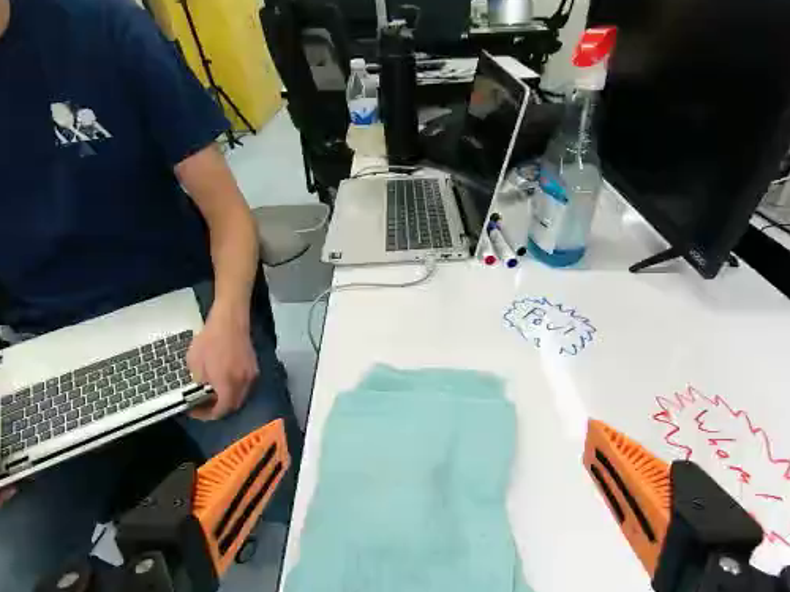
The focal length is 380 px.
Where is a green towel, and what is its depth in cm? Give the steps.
Pixel: (406, 529)
Edges: (310, 503), (519, 565)
Size in the image = sqrt((519 - 310)^2 + (565 - 503)^2) = 218 px
Actual size ≈ 16.2 cm
Distance = focal length * actual size / size in the image = 380 * 16.2 / 218 = 28.2 cm
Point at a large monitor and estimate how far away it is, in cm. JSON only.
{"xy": [730, 95], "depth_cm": 38.9}
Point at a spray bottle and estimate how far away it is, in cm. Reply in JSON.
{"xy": [566, 206], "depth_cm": 48.7}
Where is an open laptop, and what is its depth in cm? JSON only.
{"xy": [402, 218], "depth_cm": 64.5}
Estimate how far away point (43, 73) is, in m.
0.424
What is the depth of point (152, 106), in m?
0.499
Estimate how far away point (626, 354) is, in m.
0.423
